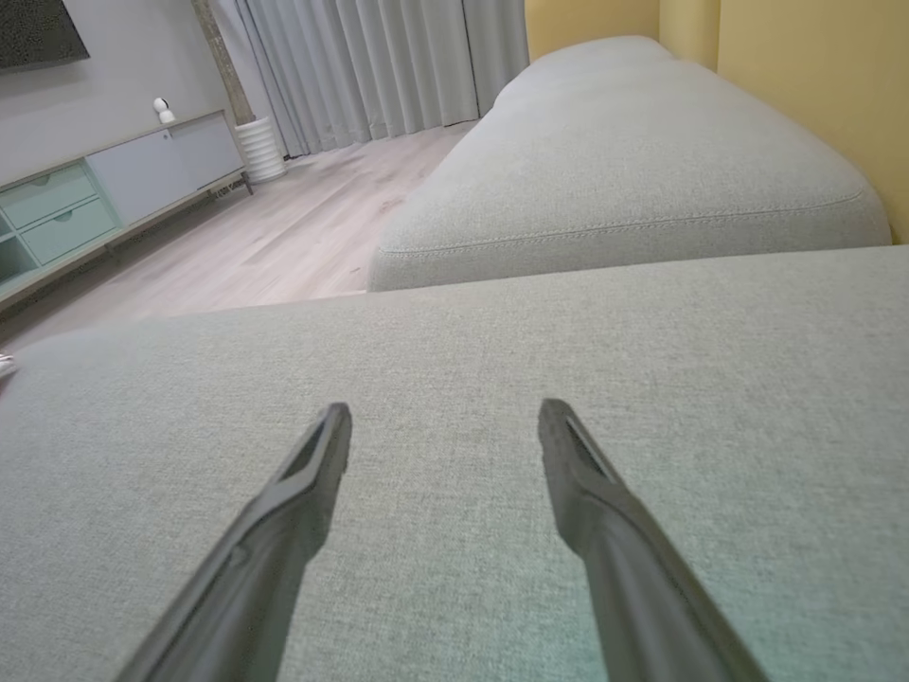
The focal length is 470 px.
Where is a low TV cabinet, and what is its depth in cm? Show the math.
Pixel: (21, 219)
Opposite edges: (4, 184), (49, 282)
Span in the image = sqrt((49 - 4)^2 + (282 - 184)^2) = 108 px
True span ≈ 37.8 cm
Depth = focal length * true span / span in the image = 470 * 37.8 / 108 = 164.5 cm
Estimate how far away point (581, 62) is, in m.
1.493
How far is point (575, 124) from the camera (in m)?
0.723
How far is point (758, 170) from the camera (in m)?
0.463
